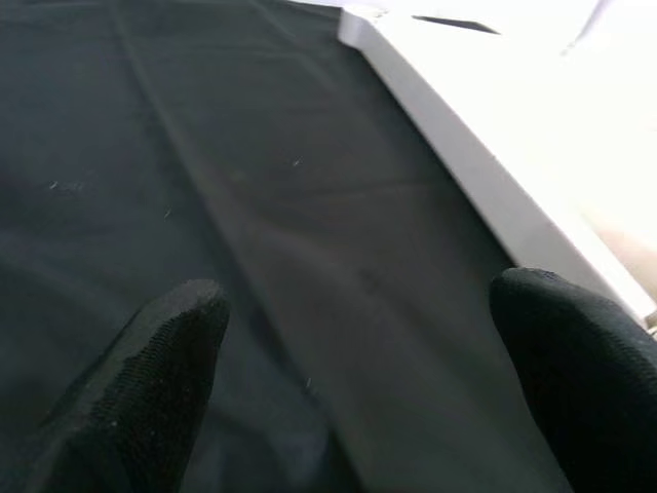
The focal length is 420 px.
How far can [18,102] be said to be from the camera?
0.831 feet

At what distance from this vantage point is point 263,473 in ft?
0.446

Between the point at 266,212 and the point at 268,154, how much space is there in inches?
2.43

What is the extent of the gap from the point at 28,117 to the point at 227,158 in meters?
0.117

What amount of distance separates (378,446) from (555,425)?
0.292ft

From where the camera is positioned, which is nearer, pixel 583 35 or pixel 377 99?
pixel 377 99

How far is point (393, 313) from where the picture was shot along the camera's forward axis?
0.657 ft

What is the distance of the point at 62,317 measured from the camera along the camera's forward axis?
0.159 m

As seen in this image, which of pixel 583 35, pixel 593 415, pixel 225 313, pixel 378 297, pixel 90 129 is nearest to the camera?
pixel 593 415

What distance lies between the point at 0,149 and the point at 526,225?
29.2 cm

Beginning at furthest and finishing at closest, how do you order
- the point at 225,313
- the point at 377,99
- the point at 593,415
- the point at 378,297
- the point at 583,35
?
the point at 583,35
the point at 377,99
the point at 378,297
the point at 225,313
the point at 593,415

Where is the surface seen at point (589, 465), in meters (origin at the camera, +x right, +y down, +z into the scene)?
(0.041, 0.035, 0.067)

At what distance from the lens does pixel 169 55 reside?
0.353 m

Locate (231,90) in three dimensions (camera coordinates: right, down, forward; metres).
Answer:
(-0.080, -0.125, 0.332)

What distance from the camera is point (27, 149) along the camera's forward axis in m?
0.224

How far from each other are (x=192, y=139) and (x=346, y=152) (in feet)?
0.346

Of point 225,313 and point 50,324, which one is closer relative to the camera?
point 225,313

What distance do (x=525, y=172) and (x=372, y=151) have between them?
0.106 meters

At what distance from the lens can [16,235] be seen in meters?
0.181

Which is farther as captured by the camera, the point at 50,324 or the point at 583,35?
the point at 583,35

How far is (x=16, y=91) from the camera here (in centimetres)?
26.0

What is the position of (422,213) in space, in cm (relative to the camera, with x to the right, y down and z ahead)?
(5.8, -2.2, 26.5)

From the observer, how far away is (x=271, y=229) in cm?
22.3
